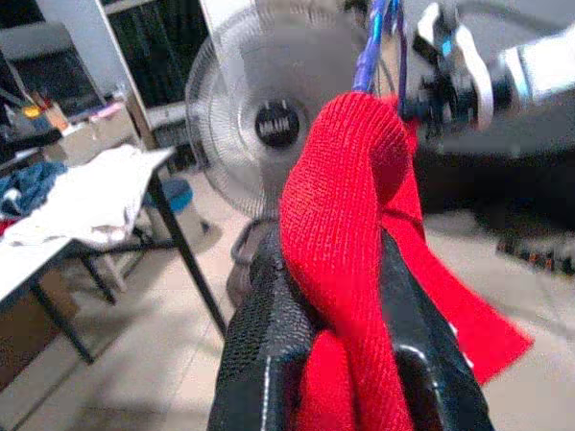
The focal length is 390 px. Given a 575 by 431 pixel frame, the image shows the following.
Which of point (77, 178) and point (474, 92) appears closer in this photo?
point (474, 92)

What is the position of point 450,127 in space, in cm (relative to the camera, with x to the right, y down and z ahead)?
(15.4, -8.3, 36.2)

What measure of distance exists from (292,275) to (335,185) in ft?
0.06

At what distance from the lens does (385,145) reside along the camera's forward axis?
7.7 cm

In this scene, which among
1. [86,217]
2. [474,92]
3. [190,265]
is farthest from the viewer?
[190,265]

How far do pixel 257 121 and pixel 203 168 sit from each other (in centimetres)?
17.8

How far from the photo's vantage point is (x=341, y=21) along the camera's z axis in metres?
0.72

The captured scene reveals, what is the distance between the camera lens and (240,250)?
0.98 m

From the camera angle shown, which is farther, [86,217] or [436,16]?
[86,217]

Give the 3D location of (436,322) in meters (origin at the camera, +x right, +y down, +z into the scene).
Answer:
(0.023, 0.017, 0.061)

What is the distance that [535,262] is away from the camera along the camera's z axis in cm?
129.0

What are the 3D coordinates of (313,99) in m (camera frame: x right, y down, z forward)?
(0.053, -0.243, 0.807)

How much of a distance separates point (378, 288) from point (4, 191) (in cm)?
91.1

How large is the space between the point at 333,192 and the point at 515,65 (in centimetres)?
36.6

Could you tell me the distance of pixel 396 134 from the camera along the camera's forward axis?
0.254ft

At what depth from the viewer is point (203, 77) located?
825 mm

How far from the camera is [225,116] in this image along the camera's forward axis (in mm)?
837

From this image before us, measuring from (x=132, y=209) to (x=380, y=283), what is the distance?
2.541ft

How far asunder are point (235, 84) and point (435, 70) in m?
0.54

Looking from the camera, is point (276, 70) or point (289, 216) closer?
point (289, 216)

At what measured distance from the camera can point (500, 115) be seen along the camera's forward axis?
35.9cm

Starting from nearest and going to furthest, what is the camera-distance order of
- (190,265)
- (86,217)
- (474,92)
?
(474,92) < (86,217) < (190,265)

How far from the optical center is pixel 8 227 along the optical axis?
28.15 inches
